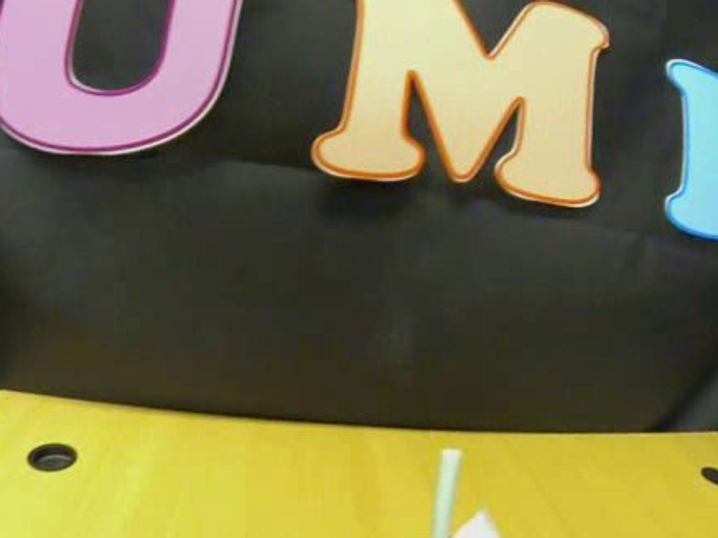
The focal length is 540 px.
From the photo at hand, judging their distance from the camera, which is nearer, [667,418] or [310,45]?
[310,45]

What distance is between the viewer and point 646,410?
0.678 meters

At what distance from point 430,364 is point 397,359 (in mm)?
41

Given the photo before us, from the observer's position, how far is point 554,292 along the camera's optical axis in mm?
600

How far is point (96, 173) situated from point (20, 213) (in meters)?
0.096

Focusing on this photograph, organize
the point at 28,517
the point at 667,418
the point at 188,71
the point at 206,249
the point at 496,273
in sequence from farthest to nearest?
the point at 667,418 → the point at 496,273 → the point at 206,249 → the point at 188,71 → the point at 28,517

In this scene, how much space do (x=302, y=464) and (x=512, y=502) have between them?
224mm

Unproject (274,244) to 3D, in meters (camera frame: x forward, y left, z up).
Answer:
(0.532, 0.086, 0.030)

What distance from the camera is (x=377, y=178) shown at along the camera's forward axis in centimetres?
53.3

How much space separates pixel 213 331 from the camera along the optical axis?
1.785ft

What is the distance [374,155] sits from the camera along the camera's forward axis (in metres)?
0.528

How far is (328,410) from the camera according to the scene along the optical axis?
593 millimetres

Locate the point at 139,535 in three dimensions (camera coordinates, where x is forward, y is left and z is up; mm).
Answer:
(338, 174, -233)

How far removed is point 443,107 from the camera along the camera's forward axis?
1.738 ft

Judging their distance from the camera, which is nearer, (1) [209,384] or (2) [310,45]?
(2) [310,45]

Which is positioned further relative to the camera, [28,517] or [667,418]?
[667,418]

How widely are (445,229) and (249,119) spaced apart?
0.241 metres

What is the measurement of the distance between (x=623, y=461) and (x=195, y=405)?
0.551 meters

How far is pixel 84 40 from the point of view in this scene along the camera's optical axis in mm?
437

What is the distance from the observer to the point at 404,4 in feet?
1.631

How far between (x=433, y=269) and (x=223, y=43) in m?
0.346

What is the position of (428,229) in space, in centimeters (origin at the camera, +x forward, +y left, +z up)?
(56.0, -7.5, 4.9)

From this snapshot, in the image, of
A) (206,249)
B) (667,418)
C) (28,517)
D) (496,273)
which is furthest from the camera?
(667,418)
